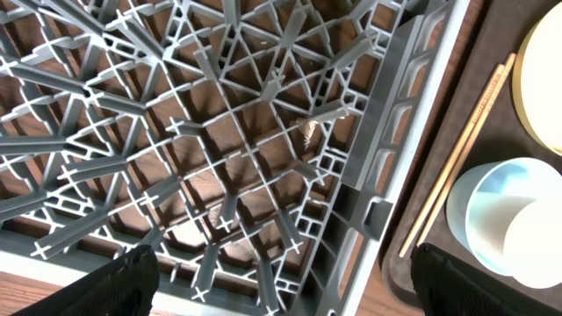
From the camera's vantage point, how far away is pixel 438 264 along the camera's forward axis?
80mm

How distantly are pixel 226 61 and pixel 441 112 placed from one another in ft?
0.78

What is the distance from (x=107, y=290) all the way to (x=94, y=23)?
252 millimetres

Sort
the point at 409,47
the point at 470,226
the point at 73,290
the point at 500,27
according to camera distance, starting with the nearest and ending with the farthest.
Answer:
the point at 73,290
the point at 409,47
the point at 470,226
the point at 500,27

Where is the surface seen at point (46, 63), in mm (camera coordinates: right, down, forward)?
(-216, -87, 259)

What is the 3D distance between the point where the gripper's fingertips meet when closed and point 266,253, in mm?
222

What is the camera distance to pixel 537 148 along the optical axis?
335 mm

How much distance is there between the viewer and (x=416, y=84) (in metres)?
0.26

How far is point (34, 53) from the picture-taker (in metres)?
0.24

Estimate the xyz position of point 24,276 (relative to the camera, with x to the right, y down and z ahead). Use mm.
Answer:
(-249, 114, 272)

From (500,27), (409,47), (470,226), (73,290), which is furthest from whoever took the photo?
(500,27)

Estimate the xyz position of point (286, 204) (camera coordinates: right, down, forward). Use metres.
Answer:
(0.004, 0.048, 0.302)

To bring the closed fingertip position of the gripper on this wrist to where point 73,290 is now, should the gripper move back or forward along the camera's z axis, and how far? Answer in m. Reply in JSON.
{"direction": "back", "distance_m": 0.032}

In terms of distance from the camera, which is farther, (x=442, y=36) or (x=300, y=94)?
(x=300, y=94)

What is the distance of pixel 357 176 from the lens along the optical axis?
260 mm

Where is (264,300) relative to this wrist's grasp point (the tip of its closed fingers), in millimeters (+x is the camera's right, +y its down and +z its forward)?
(-13, 77, 126)

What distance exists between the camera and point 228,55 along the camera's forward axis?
0.884 feet

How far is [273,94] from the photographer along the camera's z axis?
0.24m

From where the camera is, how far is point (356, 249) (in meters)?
0.25

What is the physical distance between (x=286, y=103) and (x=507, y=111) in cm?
26.0

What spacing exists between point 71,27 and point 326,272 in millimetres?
328

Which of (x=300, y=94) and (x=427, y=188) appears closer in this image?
(x=300, y=94)

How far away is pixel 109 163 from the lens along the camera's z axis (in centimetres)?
23.9

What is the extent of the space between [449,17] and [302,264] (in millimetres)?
260

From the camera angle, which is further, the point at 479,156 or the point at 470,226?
the point at 479,156

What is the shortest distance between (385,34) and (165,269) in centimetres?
32.5

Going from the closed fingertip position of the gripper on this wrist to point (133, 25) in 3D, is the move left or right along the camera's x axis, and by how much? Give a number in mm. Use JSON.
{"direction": "left", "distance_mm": 101}
